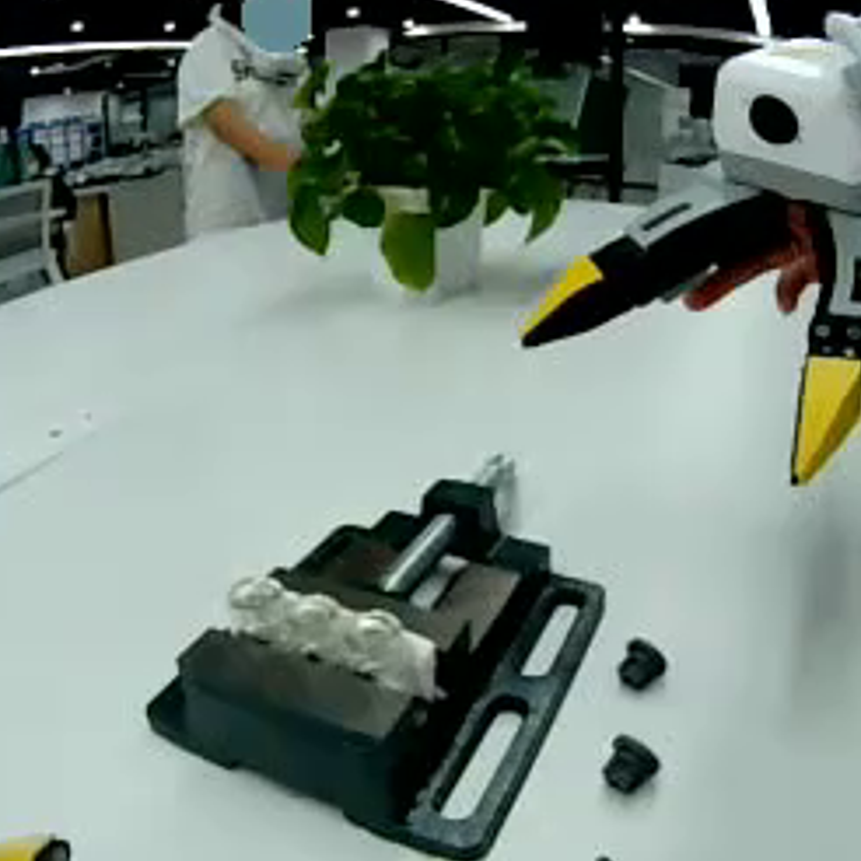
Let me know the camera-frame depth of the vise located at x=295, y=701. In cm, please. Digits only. 20.9
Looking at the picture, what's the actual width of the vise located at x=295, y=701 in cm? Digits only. 11.0
